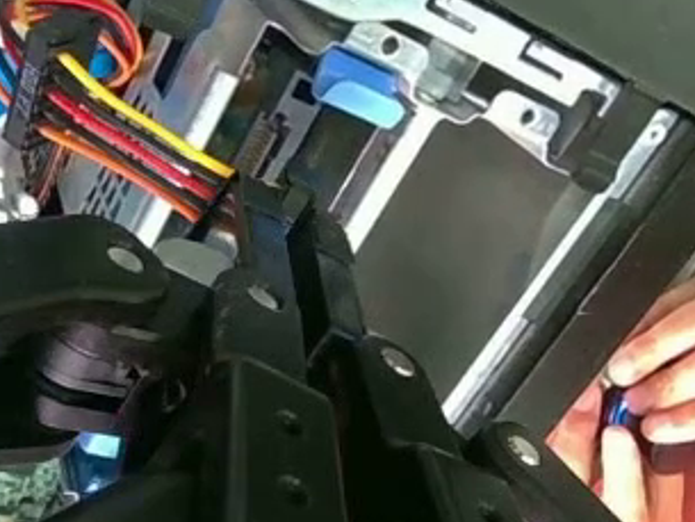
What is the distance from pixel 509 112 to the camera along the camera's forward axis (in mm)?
187

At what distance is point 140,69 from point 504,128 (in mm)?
87

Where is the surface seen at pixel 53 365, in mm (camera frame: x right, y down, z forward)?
(-37, 13, 109)

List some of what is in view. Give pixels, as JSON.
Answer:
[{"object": "power cable", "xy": [92, 69]}]

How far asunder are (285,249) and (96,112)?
0.138 feet

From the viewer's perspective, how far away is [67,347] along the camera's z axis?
107 millimetres

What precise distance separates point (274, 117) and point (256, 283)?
0.175ft

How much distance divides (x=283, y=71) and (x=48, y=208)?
10.4 cm

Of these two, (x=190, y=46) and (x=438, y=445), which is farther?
(x=190, y=46)

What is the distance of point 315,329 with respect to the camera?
13.6 cm

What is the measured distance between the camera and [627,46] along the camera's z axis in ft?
0.556

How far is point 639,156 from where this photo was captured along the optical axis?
0.635ft

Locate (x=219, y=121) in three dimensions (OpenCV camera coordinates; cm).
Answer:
(-2.5, -2.7, 17.7)

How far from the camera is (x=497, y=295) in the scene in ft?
0.753

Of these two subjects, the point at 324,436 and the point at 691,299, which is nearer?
the point at 324,436

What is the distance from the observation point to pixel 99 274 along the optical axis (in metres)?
0.106

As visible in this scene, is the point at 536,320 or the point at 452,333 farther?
the point at 452,333

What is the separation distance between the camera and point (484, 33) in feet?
0.534
